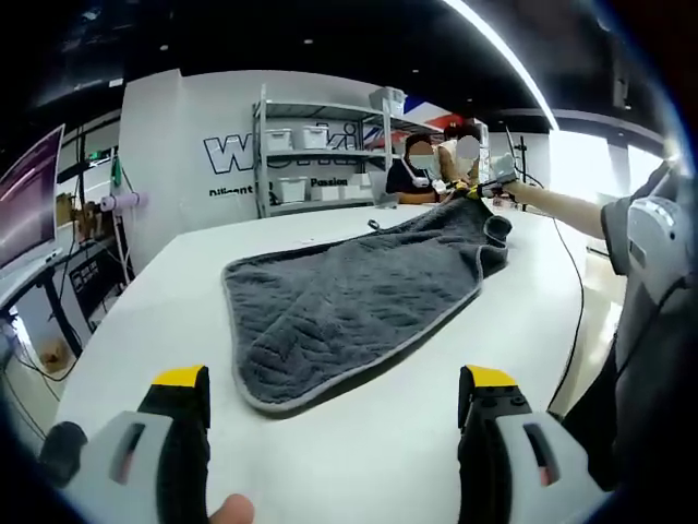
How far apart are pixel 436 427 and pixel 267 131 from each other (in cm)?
274.0

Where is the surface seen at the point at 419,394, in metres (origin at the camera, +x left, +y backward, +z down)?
(-0.058, -0.157, 0.102)

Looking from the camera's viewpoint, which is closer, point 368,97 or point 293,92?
point 293,92

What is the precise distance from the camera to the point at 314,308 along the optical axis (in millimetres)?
237

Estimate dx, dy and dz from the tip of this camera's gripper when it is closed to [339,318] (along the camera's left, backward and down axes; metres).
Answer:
(0.004, -0.114, 0.005)

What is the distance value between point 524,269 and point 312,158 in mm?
3146

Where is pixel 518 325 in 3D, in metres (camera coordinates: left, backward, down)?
(-0.211, -0.217, 0.073)

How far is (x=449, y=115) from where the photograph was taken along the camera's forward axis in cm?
433.6

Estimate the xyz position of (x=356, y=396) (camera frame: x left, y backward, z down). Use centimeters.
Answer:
(-0.8, -16.1, 10.3)

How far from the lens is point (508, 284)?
0.323 m

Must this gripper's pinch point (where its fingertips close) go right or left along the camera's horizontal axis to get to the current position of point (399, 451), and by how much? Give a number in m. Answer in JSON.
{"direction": "right", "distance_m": 0.037}

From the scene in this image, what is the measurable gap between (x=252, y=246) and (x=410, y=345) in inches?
20.80

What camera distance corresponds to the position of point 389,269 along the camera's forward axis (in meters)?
0.378

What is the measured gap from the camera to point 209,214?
248.7 cm

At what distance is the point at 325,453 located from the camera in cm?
11.3

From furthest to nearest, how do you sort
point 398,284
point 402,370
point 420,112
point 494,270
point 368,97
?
1. point 420,112
2. point 368,97
3. point 494,270
4. point 398,284
5. point 402,370

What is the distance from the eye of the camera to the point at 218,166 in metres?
2.440

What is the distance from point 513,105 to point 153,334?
653.8cm

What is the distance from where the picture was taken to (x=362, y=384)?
6.82 inches

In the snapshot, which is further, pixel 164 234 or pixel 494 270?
pixel 164 234

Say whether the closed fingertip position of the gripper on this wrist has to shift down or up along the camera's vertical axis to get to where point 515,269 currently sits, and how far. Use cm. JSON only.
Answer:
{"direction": "up", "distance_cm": 4.3}

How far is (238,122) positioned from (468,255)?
10.542 feet

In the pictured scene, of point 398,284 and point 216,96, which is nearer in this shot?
point 398,284

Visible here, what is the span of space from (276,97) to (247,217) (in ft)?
5.881

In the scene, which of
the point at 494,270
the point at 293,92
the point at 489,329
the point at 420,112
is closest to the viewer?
the point at 489,329

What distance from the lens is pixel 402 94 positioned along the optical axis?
297.0 centimetres

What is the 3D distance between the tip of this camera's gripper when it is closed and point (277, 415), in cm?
8.1
